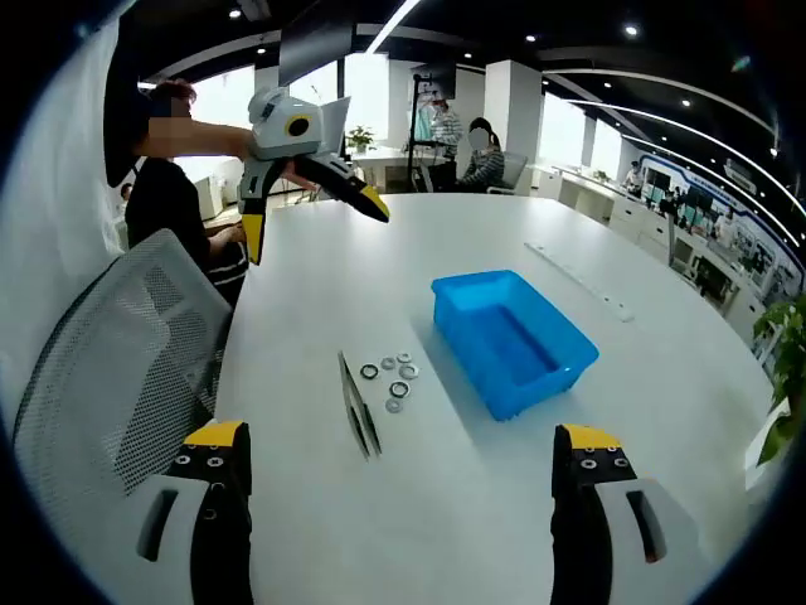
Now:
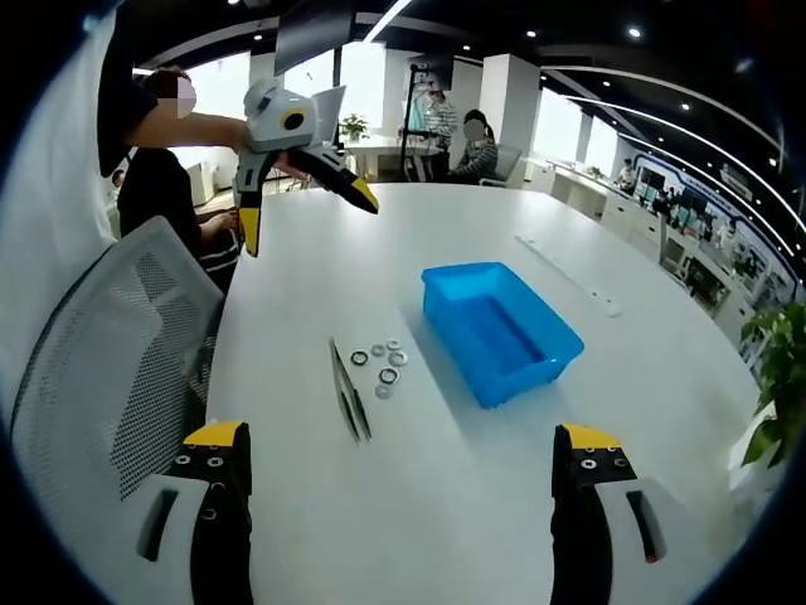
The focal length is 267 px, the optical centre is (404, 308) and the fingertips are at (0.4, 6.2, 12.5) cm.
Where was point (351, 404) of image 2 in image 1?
[361, 419]
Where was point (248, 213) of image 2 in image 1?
[251, 219]
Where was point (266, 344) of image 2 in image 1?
[274, 358]
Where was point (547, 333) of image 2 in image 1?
[560, 341]
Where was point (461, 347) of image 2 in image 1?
[473, 358]
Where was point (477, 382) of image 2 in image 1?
[490, 394]
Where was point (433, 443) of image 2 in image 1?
[445, 455]
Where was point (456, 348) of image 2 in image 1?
[467, 359]
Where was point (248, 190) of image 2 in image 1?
[252, 197]
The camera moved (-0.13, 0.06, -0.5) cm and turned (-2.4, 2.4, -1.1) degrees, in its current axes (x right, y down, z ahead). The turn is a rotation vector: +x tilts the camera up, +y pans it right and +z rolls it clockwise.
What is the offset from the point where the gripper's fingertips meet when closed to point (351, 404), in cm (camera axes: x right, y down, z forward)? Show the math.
Same point in image 1: (361, 419)
Lens distortion: small
Corrected for the turn = (361, 419) rotated by (2.4, -2.4, 1.1) degrees = (348, 406)
Disparity in x = 348 - 351 = -3 px, too small to triangulate
Estimated depth ~ 22.1 cm
Right of the camera ~ -4.7 cm
Down from the camera ~ 8.5 cm
From the fingertips = (right, down, depth) - fingertips = (-4.7, 8.5, 22.1) - (0.4, 6.2, 12.5) = (-5.1, 2.3, 9.6) cm
If I closed now, would that point be between the fingertips? no
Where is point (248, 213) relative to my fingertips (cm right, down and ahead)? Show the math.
Same point in image 1: (251, 219)
Lens distortion: too large to triangulate
Estimated depth ~ 21.7 cm
Right of the camera ~ -15.3 cm
Down from the camera ~ -9.3 cm
From the fingertips = (right, down, depth) - fingertips = (-15.3, -9.3, 21.7) - (0.4, 6.2, 12.5) = (-15.7, -15.5, 9.2) cm
If I closed now, would that point be between the fingertips? no
